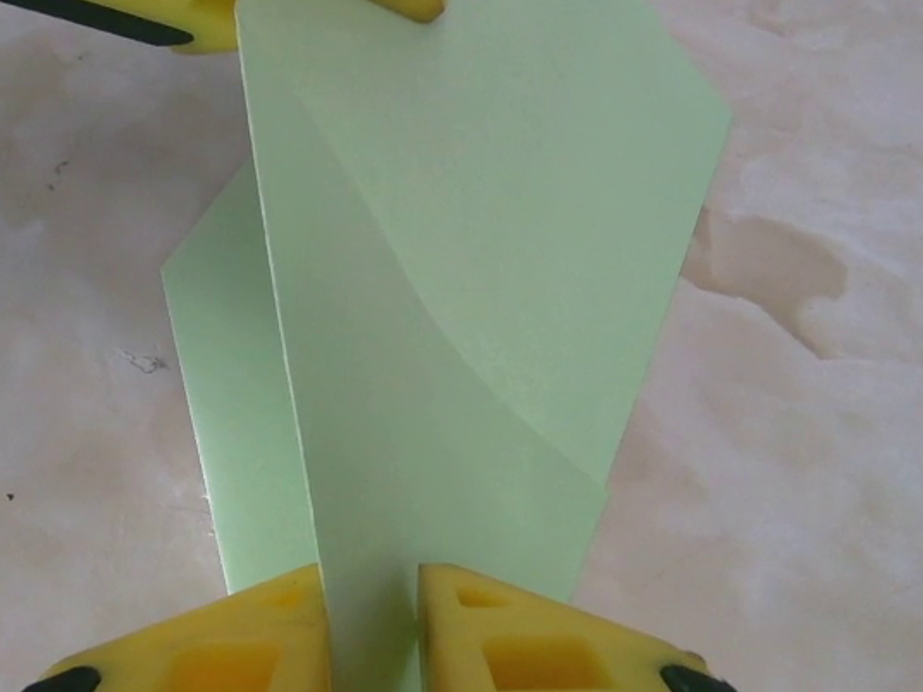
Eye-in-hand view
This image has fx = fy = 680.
[request] left or right of the jaws: the sheet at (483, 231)
[reply] Right
[request] how far do I still have to push forward to be even with the sheet
[reply] 4.0 cm
[request] Homework: in the wrist camera image, how far above or below the gripper axis is the sheet?
[reply] Up by 4.0 cm
